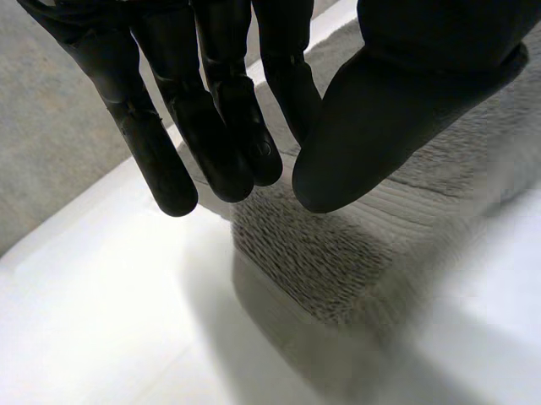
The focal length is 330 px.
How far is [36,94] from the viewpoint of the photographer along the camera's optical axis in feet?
1.785

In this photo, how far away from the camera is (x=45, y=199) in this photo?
0.591m

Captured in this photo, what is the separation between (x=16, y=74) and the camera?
0.525 metres

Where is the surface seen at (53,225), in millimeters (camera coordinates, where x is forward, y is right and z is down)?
(524, -346, 33)

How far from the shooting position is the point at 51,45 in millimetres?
537

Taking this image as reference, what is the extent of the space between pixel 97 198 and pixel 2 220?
21.1cm

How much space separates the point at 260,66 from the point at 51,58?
0.367 metres

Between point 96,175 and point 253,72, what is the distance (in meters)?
0.363

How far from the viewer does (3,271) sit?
483 mm

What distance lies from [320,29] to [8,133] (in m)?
0.595

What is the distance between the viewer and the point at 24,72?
52.9 cm

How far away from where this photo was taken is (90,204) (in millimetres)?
501

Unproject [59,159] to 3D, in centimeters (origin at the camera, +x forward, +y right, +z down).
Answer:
(58.5, -37.6, -8.1)

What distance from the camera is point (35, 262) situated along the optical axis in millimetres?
436

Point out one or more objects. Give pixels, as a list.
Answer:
- towel [338, 270]
